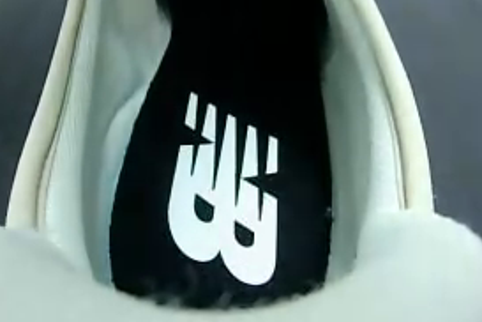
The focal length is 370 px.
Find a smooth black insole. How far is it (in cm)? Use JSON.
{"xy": [223, 193], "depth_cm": 10.0}
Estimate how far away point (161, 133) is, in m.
0.111
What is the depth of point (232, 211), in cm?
9.7
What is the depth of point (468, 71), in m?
0.179
